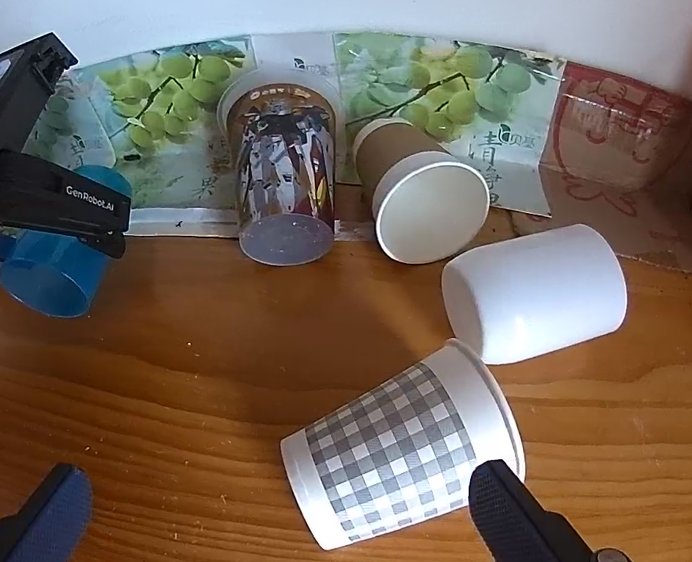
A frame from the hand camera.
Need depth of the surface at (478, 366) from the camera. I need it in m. The depth is 0.164m.
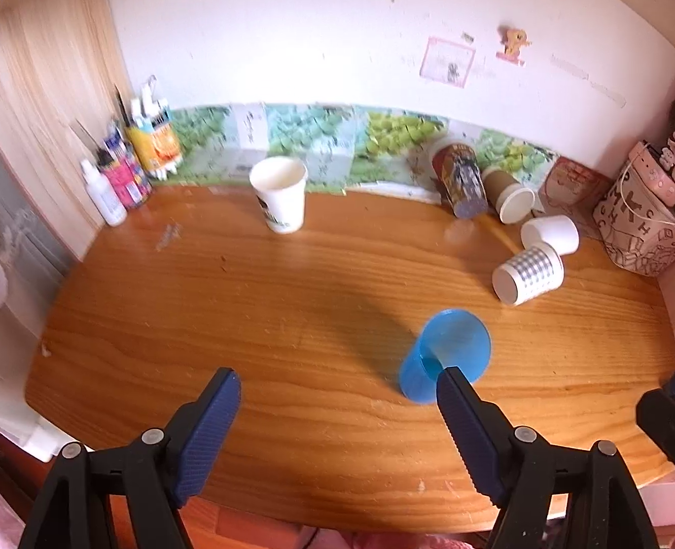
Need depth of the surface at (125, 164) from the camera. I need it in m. The depth is 0.402m.
